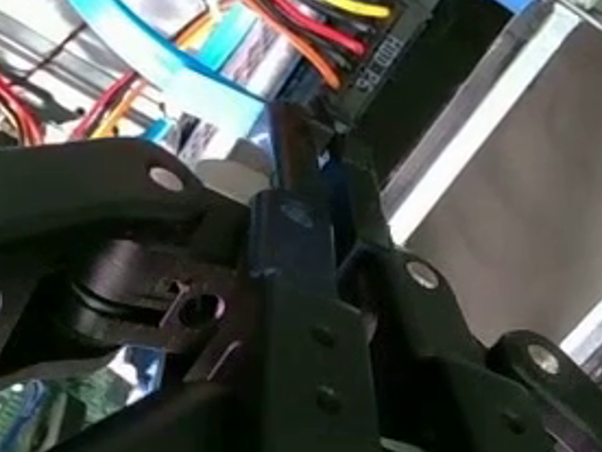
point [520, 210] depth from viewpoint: 27 cm
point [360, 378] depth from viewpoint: 9 cm
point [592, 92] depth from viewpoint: 26 cm
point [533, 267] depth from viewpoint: 24 cm
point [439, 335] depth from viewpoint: 11 cm
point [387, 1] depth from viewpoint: 15 cm
